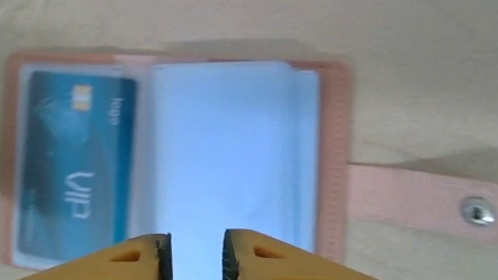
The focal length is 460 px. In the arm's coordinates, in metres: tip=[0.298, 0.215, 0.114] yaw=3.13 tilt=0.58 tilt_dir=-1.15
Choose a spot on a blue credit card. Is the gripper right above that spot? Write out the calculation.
Blue credit card: pixel (78, 114)
Where the gripper would land: (261, 183)
Offset right in the image ≈ -0.082 m
Offset up in the image ≈ 0.027 m
Image right, in the arm's axes = (cos(yaw), sin(yaw)) = (cos(3.13), sin(3.13)) = (-1.000, 0.012)
Image up, in the arm's axes = (-sin(yaw), cos(yaw)) = (-0.012, -1.000)
Move = offset right × image right + offset up × image up = -0.082 × (-1.000, 0.012) + 0.027 × (-0.012, -1.000) = (0.082, -0.028) m
Target = tip + move = (0.298, 0.215) + (0.082, -0.028) = (0.380, 0.187) m
Length of the move = √(0.082² + (-0.028)²) = 0.087 m
Lined up (within 0.02 m)? 0.087 ≥ 0.02, so no
